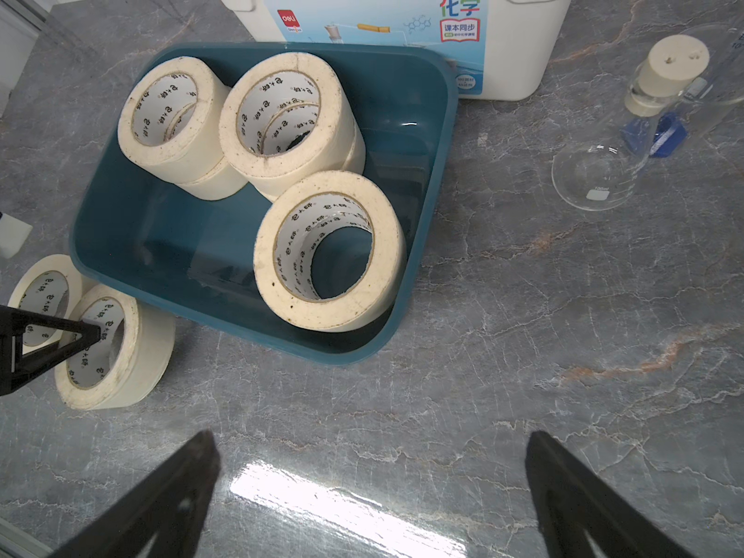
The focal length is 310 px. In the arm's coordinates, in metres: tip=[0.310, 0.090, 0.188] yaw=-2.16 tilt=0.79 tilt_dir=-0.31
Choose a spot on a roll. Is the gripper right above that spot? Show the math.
Roll: pixel (335, 200)
Spot straight below the gripper: (426, 401)
Offset right in the picture ≈ -0.058 m
Offset up in the picture ≈ 0.143 m
Picture right, in the arm's axes = (cos(yaw), sin(yaw)) = (cos(-2.16), sin(-2.16)) = (-0.556, -0.831)
Picture up, in the arm's axes = (-sin(yaw), cos(yaw)) = (0.831, -0.556)
Move = offset right · picture right + offset up · picture up = -0.058 · (-0.556, -0.831) + 0.143 · (0.831, -0.556) = (0.151, -0.031) m
New position = tip + move = (0.310, 0.090) + (0.151, -0.031) = (0.461, 0.059) m
Distance to move = √(0.151² + (-0.031)²) = 0.154 m
Lined up (within 0.02 m)? 0.154 ≥ 0.02, so no
